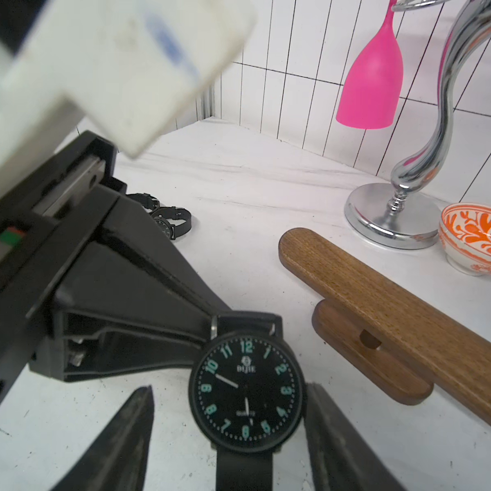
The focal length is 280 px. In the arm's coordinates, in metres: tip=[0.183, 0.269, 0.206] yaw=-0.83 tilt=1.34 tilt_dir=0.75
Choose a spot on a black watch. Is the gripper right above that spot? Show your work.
Black watch: pixel (246, 387)
Spot straight below the gripper: (227, 402)
Error right in the picture ~ 0.006 m
Error up in the picture ~ 0.000 m
Picture right, in the arm's axes = (cos(yaw), sin(yaw)) = (cos(-0.83), sin(-0.83)) = (0.675, -0.738)
Picture up, in the arm's axes = (-sin(yaw), cos(yaw)) = (0.738, 0.675)
Move = error right * picture right + error up * picture up = 0.006 * (0.675, -0.738) + 0.000 * (0.738, 0.675) = (0.004, -0.004) m
Target = tip + move = (0.183, 0.269) + (0.004, -0.004) = (0.187, 0.265) m
Length of the move = sqrt(0.004**2 + (-0.004)**2) = 0.006 m
Lined up (within 0.02 m)? 0.006 < 0.02, so yes
